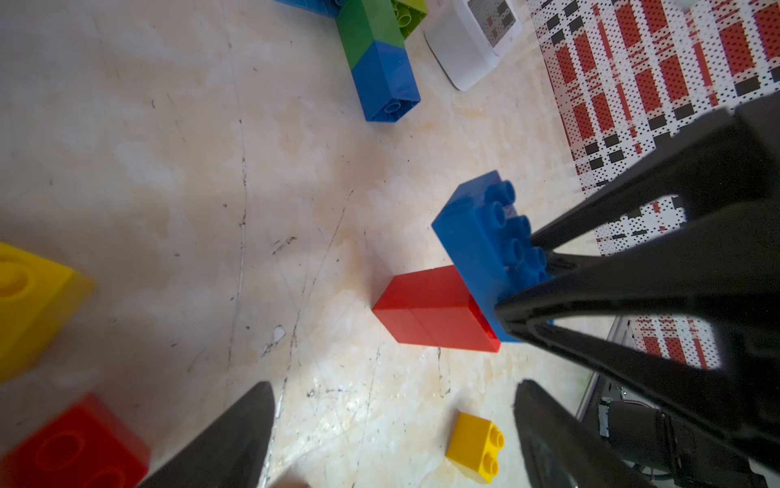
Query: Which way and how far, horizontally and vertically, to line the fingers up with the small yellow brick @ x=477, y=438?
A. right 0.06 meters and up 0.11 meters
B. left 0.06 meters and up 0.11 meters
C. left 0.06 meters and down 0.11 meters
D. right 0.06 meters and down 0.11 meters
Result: D
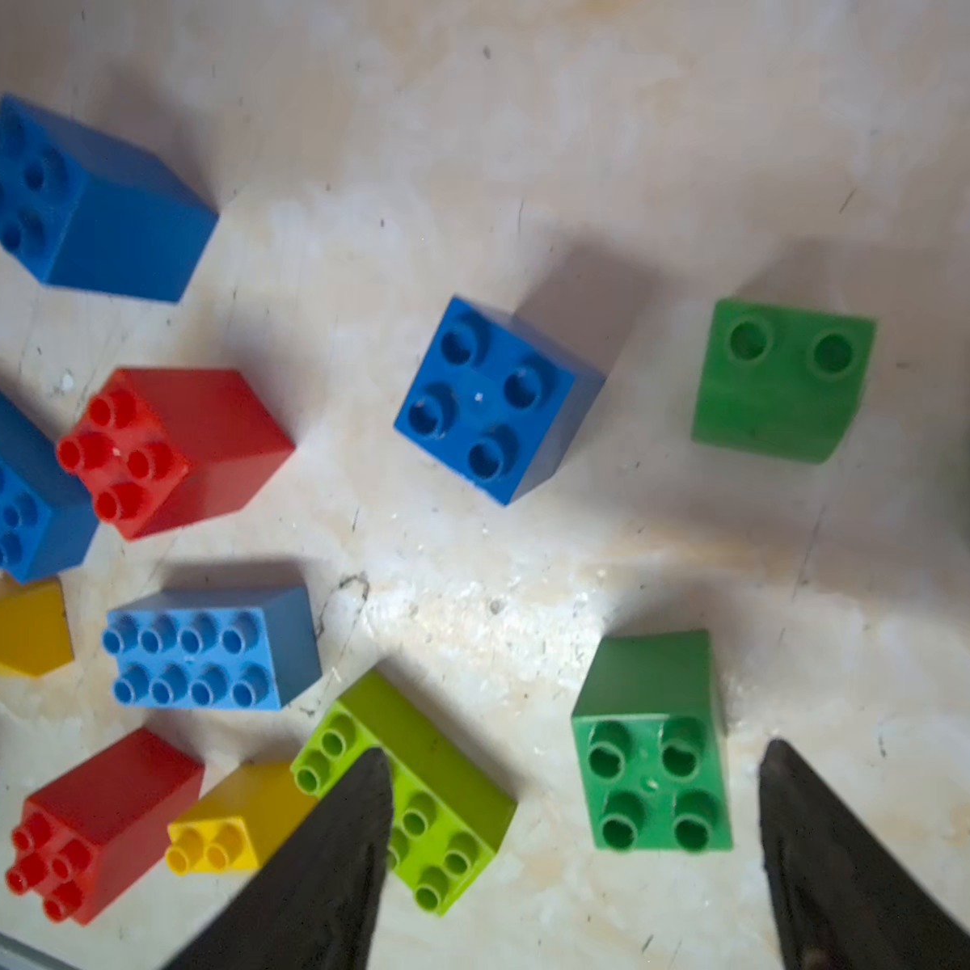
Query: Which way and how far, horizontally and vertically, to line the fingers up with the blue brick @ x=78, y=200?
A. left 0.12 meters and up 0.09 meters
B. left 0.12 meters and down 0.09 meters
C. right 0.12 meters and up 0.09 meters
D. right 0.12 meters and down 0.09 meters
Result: A
